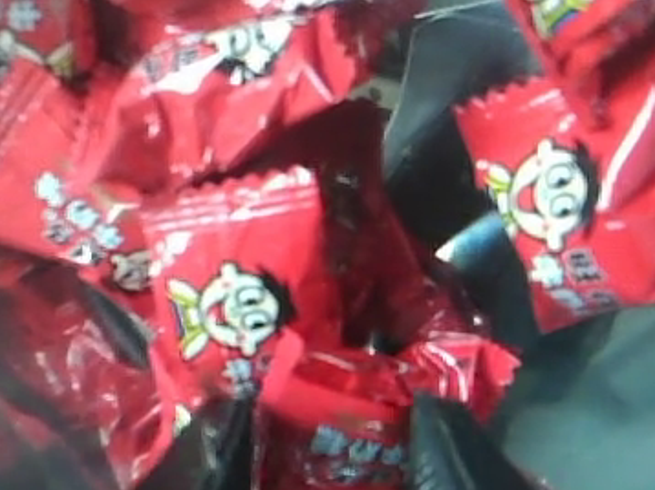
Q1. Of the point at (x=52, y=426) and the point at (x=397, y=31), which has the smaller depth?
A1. The point at (x=397, y=31)

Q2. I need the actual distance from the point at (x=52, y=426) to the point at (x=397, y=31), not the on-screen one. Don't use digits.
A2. Eight centimetres

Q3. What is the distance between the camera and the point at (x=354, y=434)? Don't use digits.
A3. Twelve centimetres

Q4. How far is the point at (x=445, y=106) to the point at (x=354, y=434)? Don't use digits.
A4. Five centimetres

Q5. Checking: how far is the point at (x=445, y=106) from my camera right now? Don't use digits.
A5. Thirteen centimetres

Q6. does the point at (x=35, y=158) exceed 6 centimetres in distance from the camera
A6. Yes

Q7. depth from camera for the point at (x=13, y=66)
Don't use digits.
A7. Twelve centimetres

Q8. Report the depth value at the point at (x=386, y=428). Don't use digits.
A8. Twelve centimetres

